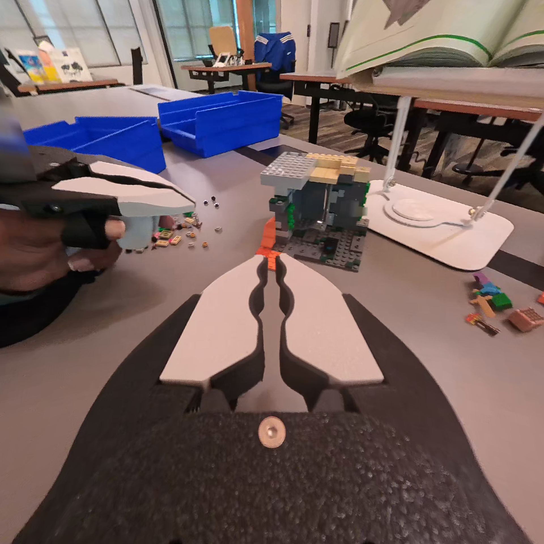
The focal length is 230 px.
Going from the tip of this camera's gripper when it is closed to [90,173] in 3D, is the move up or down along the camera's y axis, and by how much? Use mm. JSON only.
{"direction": "up", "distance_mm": 72}

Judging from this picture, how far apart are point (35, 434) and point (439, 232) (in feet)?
1.530

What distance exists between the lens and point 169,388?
0.062 m

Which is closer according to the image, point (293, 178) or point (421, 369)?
point (421, 369)

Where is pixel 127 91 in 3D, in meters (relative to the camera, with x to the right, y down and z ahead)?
(-0.787, -0.982, 1.241)

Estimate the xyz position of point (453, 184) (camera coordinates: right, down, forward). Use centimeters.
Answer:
(153.4, -74.0, 193.2)

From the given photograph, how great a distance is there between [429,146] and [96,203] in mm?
3598

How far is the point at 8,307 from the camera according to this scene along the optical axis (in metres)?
0.228

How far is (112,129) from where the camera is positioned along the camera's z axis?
1.703 ft

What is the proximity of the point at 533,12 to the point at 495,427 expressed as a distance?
31.4 cm

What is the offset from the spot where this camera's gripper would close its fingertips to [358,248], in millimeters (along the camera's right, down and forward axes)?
(112, -22, 151)

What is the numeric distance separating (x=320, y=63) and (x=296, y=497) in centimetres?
582.0

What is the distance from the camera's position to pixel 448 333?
21.2cm

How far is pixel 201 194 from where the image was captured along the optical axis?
44.5cm

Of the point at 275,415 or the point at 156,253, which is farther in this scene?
the point at 156,253

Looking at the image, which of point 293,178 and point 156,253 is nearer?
point 293,178

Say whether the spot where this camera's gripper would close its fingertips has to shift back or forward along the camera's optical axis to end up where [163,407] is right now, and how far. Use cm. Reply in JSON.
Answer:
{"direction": "back", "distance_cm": 8.7}

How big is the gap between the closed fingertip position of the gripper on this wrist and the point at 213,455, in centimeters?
10.9

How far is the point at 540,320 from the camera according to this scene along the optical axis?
200mm

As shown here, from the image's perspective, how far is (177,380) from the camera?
64 millimetres

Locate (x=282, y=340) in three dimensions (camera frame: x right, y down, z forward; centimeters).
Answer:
(0.4, 2.3, 7.6)

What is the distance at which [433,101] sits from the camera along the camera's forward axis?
1230mm

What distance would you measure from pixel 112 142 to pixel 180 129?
1.166 ft

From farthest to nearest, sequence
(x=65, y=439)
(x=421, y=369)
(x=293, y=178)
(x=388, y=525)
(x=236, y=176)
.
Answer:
1. (x=236, y=176)
2. (x=293, y=178)
3. (x=65, y=439)
4. (x=421, y=369)
5. (x=388, y=525)

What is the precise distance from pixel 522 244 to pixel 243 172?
1.580 ft

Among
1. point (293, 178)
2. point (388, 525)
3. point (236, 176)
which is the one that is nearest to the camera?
point (388, 525)

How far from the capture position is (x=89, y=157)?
0.204 metres
